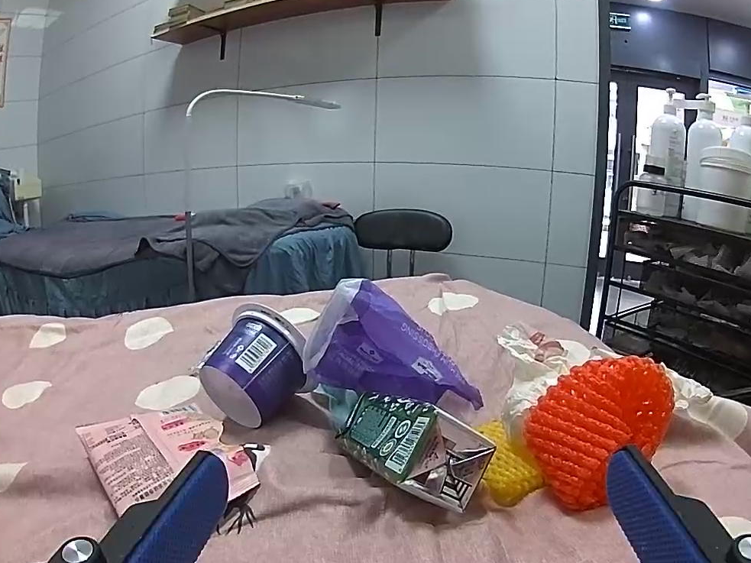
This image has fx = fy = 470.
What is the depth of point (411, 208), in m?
1.558
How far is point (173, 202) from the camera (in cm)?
186.1
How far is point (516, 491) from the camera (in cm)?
26.4
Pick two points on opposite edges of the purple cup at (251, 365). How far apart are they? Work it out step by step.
Actual size ≈ 6.9 cm
Endpoints: (219, 341), (292, 396)
Size in pixels = √((292 - 219)² + (396 - 341)²) = 91 px
